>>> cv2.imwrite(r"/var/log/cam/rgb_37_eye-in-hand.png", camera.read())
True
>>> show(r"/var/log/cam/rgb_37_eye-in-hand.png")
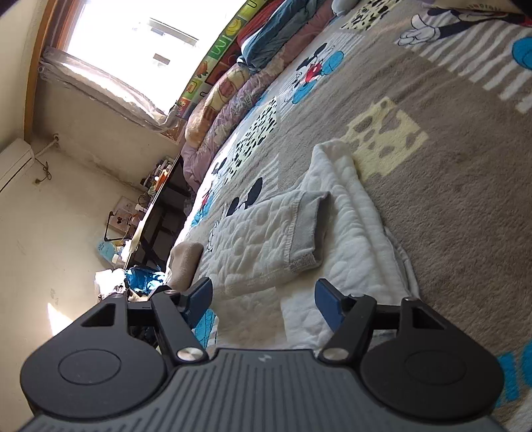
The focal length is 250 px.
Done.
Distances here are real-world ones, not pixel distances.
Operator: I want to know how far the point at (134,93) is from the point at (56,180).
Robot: ~3.8ft.
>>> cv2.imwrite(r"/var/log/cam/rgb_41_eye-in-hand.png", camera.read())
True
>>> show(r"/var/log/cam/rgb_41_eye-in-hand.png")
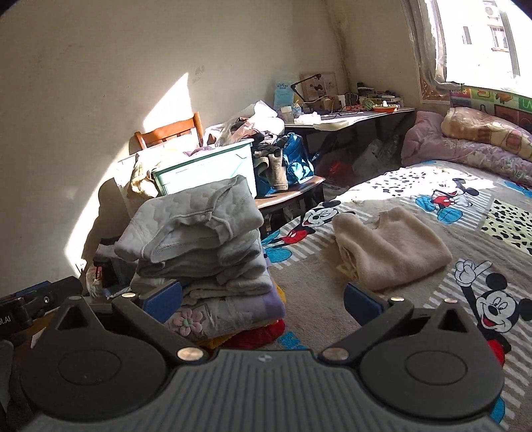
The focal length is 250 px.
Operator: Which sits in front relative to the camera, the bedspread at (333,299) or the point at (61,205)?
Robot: The bedspread at (333,299).
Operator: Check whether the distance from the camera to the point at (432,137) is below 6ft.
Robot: Yes.
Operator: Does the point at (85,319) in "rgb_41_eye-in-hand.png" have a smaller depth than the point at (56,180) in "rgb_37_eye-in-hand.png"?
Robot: Yes.
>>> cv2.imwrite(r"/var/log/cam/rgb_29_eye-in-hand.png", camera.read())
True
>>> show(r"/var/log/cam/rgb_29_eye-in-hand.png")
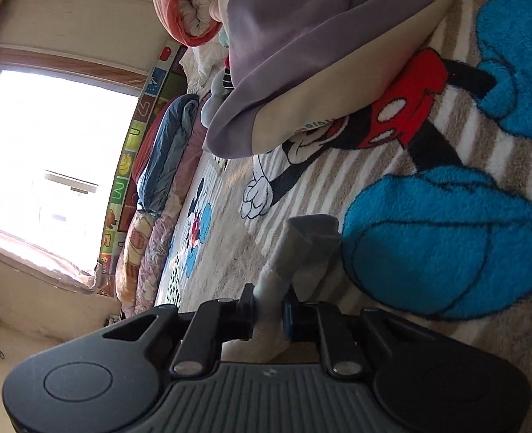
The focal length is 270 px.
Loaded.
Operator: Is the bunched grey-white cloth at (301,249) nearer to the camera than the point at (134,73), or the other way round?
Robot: The bunched grey-white cloth at (301,249).
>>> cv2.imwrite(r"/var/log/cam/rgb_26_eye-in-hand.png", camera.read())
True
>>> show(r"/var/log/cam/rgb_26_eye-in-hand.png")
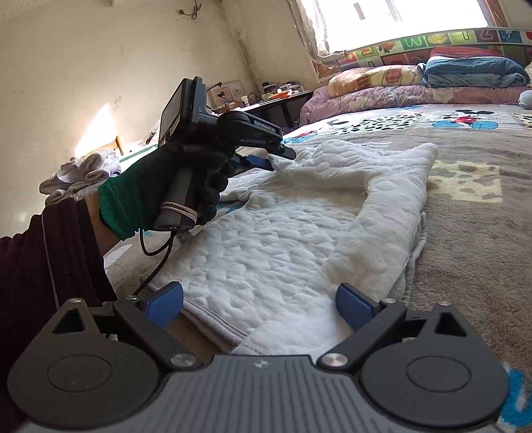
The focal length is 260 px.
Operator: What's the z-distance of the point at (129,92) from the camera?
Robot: ~5.3ft.
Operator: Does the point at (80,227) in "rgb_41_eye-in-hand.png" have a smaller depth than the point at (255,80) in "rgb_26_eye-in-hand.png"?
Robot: Yes.
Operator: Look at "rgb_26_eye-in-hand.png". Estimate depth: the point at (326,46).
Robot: ~5.0ft.
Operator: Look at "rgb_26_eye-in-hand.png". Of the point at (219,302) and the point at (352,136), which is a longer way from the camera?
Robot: The point at (352,136).
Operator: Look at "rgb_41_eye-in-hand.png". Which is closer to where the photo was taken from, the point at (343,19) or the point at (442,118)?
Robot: The point at (442,118).
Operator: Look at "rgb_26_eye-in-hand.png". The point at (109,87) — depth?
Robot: ~4.9ft.
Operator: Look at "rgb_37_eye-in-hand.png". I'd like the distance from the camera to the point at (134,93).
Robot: ~4.9ft.
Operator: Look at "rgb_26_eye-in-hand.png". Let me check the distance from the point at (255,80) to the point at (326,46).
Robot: ~3.2ft.
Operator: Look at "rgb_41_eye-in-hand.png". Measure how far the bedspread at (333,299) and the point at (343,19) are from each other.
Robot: ~7.5ft.
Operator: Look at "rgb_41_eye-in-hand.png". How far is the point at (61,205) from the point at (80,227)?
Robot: ~0.6ft.
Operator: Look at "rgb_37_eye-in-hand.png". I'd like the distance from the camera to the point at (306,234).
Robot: ~0.6ft.
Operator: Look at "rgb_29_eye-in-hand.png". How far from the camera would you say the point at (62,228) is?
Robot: ~5.0ft.
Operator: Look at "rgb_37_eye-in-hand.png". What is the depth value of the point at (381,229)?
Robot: ~0.6ft.
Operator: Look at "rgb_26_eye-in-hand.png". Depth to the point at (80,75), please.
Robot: ~4.3ft.
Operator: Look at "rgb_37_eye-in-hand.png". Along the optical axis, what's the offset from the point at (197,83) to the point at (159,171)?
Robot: ~1.2ft.
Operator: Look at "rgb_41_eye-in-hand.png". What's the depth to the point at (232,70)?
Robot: ~4.6ft.
